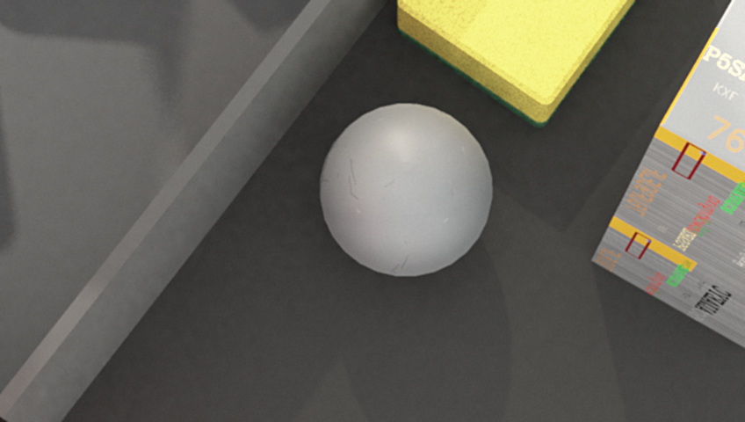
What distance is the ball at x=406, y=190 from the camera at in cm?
64.1
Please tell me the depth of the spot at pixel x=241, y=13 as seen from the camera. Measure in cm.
72.6
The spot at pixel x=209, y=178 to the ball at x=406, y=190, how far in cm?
7.5
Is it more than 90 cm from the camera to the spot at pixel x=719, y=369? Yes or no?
No.
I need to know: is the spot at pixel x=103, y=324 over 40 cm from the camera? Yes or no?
Yes.
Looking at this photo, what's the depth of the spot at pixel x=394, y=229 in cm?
64.5
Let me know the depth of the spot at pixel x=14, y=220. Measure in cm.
70.4
